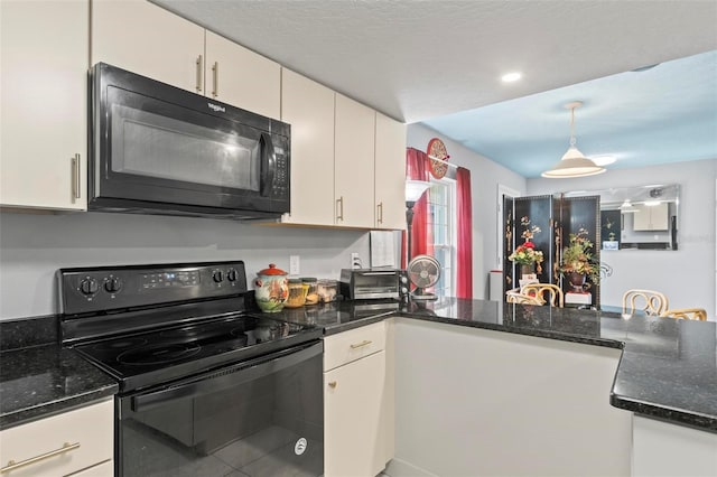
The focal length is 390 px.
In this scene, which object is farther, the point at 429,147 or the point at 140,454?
the point at 429,147

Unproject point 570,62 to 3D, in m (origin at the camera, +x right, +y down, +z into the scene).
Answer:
(1.01, -0.84, 1.84)

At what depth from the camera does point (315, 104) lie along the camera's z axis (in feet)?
6.63

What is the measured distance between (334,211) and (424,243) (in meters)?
1.75

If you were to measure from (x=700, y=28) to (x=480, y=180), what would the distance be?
11.8 ft

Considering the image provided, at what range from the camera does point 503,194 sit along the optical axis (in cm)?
591

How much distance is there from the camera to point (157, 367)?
1.11 meters

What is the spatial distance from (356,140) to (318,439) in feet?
5.15

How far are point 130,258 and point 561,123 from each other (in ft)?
13.1

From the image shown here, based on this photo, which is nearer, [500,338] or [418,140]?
[500,338]

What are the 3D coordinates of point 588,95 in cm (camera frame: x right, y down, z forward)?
(188, -117, 317)

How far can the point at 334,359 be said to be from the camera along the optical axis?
1.71 metres

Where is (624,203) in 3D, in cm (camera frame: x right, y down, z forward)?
(415, -55, 605)

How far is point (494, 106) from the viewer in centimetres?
344

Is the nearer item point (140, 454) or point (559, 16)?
point (140, 454)

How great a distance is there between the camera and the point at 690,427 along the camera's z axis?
0.73 m

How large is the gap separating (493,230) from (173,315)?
477 centimetres

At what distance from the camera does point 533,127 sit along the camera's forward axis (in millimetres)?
4035

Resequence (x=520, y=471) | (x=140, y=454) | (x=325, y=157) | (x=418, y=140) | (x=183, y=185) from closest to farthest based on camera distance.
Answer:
1. (x=140, y=454)
2. (x=183, y=185)
3. (x=520, y=471)
4. (x=325, y=157)
5. (x=418, y=140)

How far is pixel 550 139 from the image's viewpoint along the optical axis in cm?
450

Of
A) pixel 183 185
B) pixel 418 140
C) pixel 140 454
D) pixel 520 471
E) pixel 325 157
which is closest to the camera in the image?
pixel 140 454

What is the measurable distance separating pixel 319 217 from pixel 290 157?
354mm

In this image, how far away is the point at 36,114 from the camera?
44.5 inches
